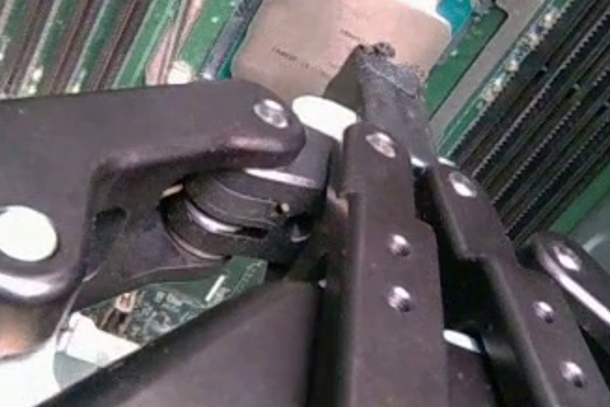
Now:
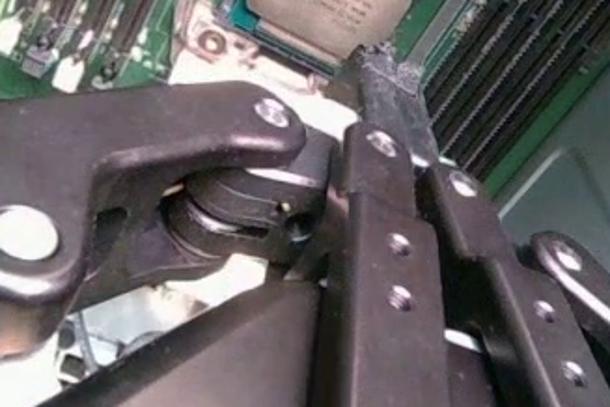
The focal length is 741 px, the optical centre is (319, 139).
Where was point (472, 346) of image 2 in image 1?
on the gripper
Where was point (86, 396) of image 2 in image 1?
on the gripper
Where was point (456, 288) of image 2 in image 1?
on the gripper
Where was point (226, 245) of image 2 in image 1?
on the gripper
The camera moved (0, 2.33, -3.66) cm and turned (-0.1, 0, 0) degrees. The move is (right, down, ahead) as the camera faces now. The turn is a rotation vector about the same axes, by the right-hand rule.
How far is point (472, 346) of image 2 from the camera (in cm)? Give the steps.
In image 1: it moves with the camera, so can't triangulate
Estimated depth ≈ 9.6 cm
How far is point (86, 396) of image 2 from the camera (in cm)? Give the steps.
In image 1: it moves with the camera, so can't triangulate
Estimated depth ≈ 6.1 cm
